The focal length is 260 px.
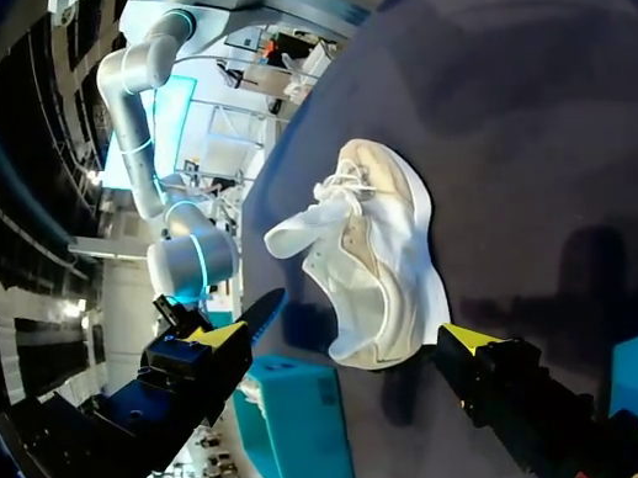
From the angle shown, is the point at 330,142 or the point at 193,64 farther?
the point at 193,64

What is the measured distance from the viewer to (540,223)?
16.3 cm

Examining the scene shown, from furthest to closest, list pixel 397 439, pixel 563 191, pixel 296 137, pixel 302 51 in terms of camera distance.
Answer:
pixel 302 51 → pixel 296 137 → pixel 397 439 → pixel 563 191

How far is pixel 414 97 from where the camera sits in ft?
0.98

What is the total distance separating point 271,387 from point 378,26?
668 millimetres

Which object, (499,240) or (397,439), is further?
(397,439)

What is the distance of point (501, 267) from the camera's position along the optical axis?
19.6 centimetres

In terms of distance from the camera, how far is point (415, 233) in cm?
25.9

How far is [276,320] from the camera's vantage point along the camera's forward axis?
682 millimetres

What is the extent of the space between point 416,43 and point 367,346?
16.00 inches

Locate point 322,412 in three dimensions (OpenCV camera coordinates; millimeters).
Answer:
(-2, 298, 378)

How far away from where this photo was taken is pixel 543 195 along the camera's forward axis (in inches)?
6.29

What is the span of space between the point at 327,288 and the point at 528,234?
213 mm

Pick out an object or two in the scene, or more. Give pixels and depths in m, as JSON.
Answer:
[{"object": "shoe", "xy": [366, 253], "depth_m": 0.229}]

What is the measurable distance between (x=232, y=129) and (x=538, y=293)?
3.71 meters

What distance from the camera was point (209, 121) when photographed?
118.48 inches

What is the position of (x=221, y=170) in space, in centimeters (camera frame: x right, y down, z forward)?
(-169.3, -114.4, 413.5)

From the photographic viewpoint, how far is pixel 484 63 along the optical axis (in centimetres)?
19.9
